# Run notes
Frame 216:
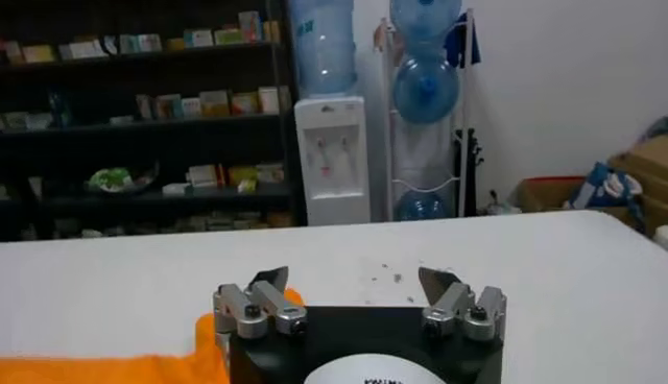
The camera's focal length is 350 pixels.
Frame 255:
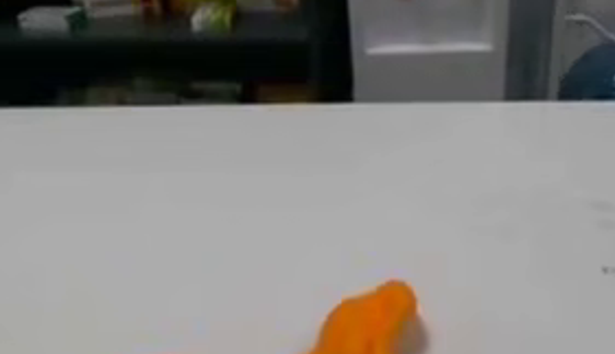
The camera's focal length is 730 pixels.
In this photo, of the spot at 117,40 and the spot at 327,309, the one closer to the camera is the spot at 327,309.
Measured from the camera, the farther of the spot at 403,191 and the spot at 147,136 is the spot at 147,136.
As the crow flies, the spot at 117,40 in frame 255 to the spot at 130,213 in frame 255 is 4 ft.
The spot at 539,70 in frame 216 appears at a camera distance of 5 ft.
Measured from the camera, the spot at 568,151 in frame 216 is 6 ft away.
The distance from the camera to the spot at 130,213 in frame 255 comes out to 1 ft.
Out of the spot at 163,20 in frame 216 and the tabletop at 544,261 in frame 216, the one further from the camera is the spot at 163,20 in frame 216.
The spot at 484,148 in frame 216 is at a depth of 6 ft.
